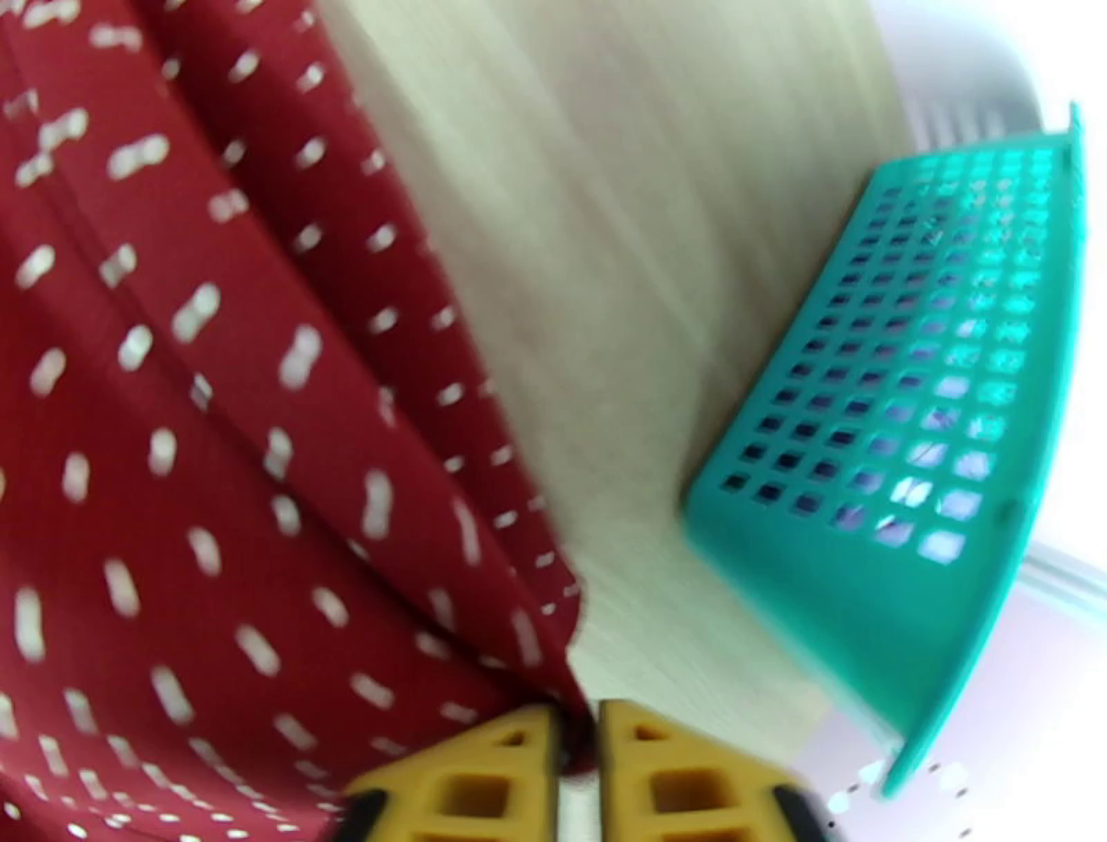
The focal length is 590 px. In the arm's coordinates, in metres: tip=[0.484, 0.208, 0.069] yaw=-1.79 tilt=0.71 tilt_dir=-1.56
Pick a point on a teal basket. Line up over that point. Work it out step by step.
Teal basket: at (866, 497)
Going straight down, the gripper lands at: (425, 588)
Error right in the image: about 0.082 m
Error up in the image: about 0.020 m
Image right, in the arm's axes = (cos(yaw), sin(yaw)) = (cos(-1.79), sin(-1.79)) = (-0.217, -0.976)
Image up, in the arm's axes = (-sin(yaw), cos(yaw)) = (0.976, -0.217)
Move = error right * image right + error up * image up = 0.082 * (-0.217, -0.976) + 0.020 * (0.976, -0.217) = (0.002, -0.084) m
New position = tip + move = (0.484, 0.208) + (0.002, -0.084) = (0.486, 0.124) m
Length of the move = sqrt(0.002^2 + (-0.084)^2) = 0.084 m
Lined up before moving (within 0.02 m)? 0.084 >= 0.02, so no
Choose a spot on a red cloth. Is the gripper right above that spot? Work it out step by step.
Red cloth: at (186, 407)
Going straight down, the gripper lands at: (425, 588)
Error right in the image: about -0.044 m
Error up in the image: about 0.056 m
Image right, in the arm's axes = (cos(yaw), sin(yaw)) = (cos(-1.79), sin(-1.79)) = (-0.217, -0.976)
Image up, in the arm's axes = (-sin(yaw), cos(yaw)) = (0.976, -0.217)
Move = error right * image right + error up * image up = -0.044 * (-0.217, -0.976) + 0.056 * (0.976, -0.217) = (0.064, 0.031) m
New position = tip + move = (0.484, 0.208) + (0.064, 0.031) = (0.548, 0.239) m
Length of the move = sqrt(0.064^2 + 0.031^2) = 0.071 m
Lined up (within 0.02 m)? 0.071 >= 0.02, so no
